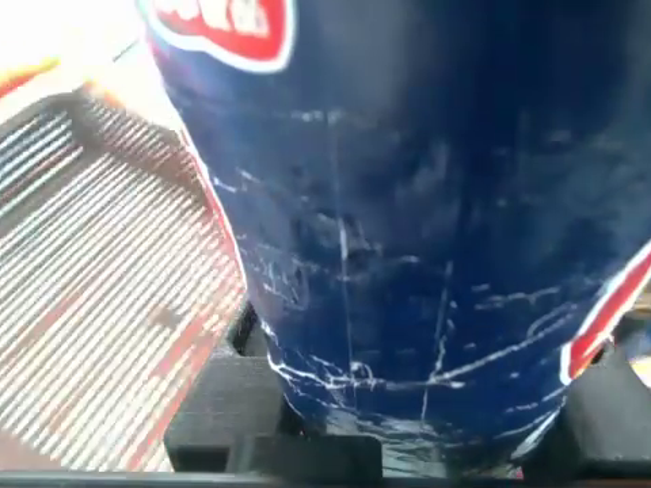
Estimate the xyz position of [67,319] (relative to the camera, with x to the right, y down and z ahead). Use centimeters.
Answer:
(-25.7, 7.6, 46.4)

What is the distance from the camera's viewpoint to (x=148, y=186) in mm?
534

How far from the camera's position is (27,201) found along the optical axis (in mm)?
517

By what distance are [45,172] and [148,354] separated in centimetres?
25.1

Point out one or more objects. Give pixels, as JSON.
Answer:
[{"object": "can", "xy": [446, 204]}]

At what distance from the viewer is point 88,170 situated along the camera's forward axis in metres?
0.54

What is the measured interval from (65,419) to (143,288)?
0.448 ft

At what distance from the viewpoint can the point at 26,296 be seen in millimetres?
474

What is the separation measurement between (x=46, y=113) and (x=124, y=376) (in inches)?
11.87

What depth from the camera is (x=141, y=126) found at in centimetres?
51.2

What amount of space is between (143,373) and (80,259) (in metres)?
0.15

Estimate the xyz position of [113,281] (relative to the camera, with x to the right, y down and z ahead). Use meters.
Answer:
(-0.221, 0.040, 0.484)

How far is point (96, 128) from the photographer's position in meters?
0.54

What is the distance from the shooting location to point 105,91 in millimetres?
521

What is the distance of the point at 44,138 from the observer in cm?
51.7
